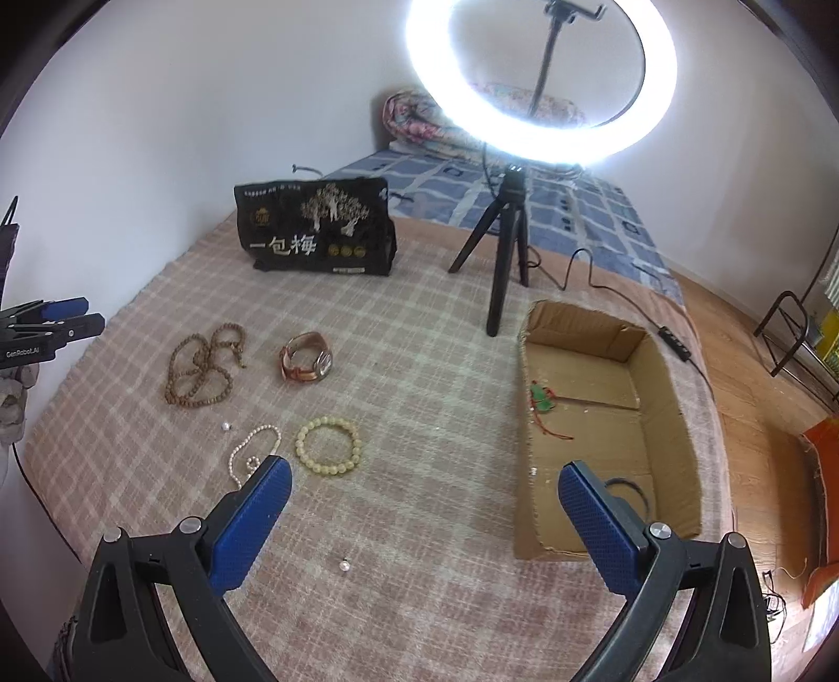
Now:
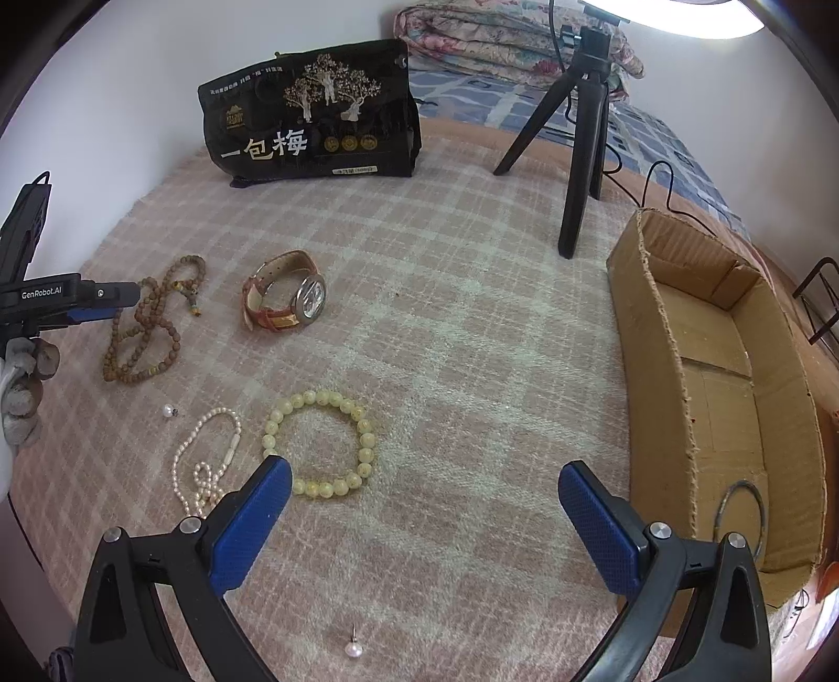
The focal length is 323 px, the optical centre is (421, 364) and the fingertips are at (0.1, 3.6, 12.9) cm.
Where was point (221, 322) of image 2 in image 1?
[262, 373]
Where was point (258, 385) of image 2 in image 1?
[291, 413]
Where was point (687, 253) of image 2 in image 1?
[578, 325]
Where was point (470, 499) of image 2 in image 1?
[414, 476]
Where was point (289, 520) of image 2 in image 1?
[310, 487]
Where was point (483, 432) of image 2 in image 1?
[423, 441]
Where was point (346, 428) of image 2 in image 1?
[345, 437]
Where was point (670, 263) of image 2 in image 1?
[566, 334]
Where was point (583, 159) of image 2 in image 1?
[502, 267]
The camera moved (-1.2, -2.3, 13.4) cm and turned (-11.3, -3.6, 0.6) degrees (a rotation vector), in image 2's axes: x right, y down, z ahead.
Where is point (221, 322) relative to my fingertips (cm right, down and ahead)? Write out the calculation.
In image 1: (262, 373)
Lens distortion: too large to triangulate
Depth ≈ 19.7 cm
Right of the camera ≈ -14.3 cm
Down from the camera ≈ -3.0 cm
From the fingertips = (right, down, depth) − fingertips = (-14.3, -3.0, 19.7) − (0.1, 3.6, 12.9) = (-14.4, -6.6, 6.8) cm
Is that point where the fingertips would close? no
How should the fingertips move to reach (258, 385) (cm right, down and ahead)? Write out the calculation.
In image 1: (291, 413)
Lens distortion: small
With the camera's turn undone = (291, 413) rotated by (11.3, 3.6, -0.6) degrees = (315, 350)
Shift in x = 315 − 258 = 57 px
Pixels from centre = 315 − 421 = -106 px
Depth = (focal length × move right − pixels from centre × move ahead) ÷ shift = (323 × (-1.2) − (-106) × 13.4) ÷ 57 = (-387.6 − (-1420.4)) ÷ 57 = 1032.8 ÷ 57 = 18.1 cm
Right of the camera ≈ -10.1 cm
Down from the camera ≈ 1.3 cm
From the fingertips = (right, down, depth) − fingertips = (-10.1, 1.3, 18.1) − (0.1, 3.6, 12.9) = (-10.2, -2.3, 5.2) cm
Is that point where the fingertips would close? no
